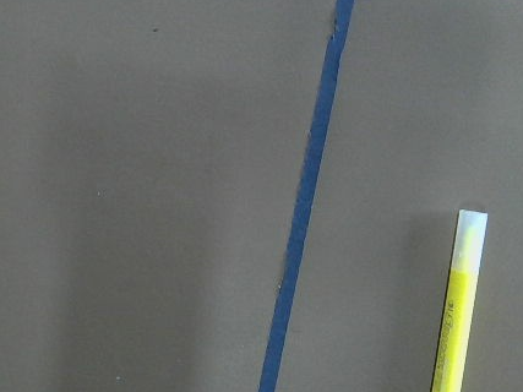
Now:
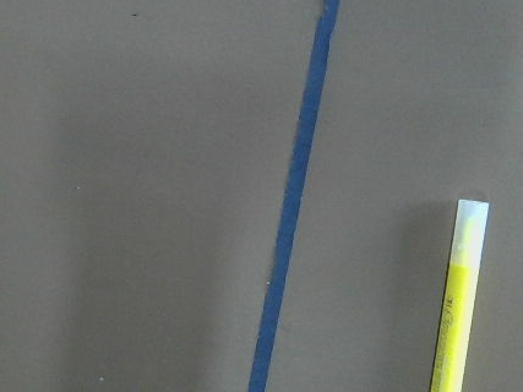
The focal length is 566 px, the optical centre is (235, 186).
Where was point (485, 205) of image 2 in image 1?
[484, 215]
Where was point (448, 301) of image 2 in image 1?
[449, 305]
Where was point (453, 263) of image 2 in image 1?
[454, 270]
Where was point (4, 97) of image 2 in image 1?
[26, 106]
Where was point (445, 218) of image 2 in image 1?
[446, 226]
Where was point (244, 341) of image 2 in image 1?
[255, 342]
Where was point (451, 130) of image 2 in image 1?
[453, 144]
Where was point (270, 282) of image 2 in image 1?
[280, 286]
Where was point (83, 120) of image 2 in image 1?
[103, 130]
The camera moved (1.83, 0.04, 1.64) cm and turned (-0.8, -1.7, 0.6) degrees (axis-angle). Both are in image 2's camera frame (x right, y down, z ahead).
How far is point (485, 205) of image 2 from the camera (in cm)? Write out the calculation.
Same point in image 1: (484, 215)
Lens distortion: small
Corrected for the turn = (484, 215) rotated by (0.8, 1.7, -0.6) degrees = (504, 205)
Parallax in x = 504 - 485 = 19 px
Pixels from centre = 504 - 235 = 269 px
Depth = (focal length * move right - pixels from centre * move ahead) / parallax = (566 * 1.83 - 269 * 1.64) / 19 = (1035.78 - 441.16) / 19 = 594.62 / 19 = 31.3 cm
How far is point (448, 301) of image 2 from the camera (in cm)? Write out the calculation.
Same point in image 1: (449, 305)
Lens distortion: small
Corrected for the turn = (449, 305) rotated by (0.8, 1.7, -0.6) degrees = (469, 296)
Parallax in x = 469 - 448 = 21 px
Pixels from centre = 469 - 235 = 234 px
Depth = (focal length * move right - pixels from centre * move ahead) / parallax = (566 * 1.83 - 234 * 1.64) / 21 = (1035.78 - 383.76) / 21 = 652.02 / 21 = 31.0 cm
